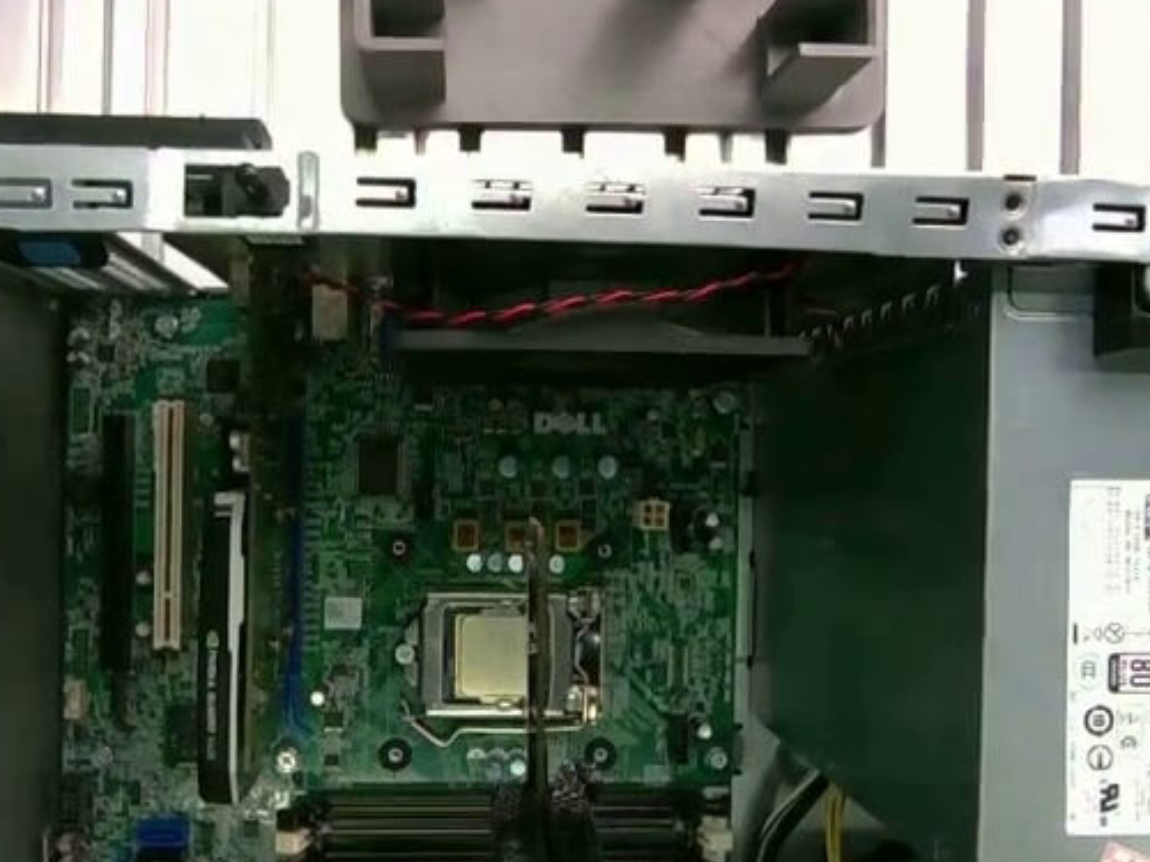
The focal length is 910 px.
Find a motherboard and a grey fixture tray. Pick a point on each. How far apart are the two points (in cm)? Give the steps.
Motherboard: pixel (297, 555), depth ≈ 31.7 cm
Grey fixture tray: pixel (493, 14), depth ≈ 34.0 cm
Gap in the image plane ≈ 21.2 cm
Depth gap = 34.0 − 31.7 = 2.3 cm
Total distance = √(gap in the image plane² + depth gap²) = √(21.2² + 2.3²) = 21.3 cm
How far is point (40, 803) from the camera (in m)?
0.310
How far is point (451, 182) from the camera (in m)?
0.174
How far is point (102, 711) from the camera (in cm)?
32.4
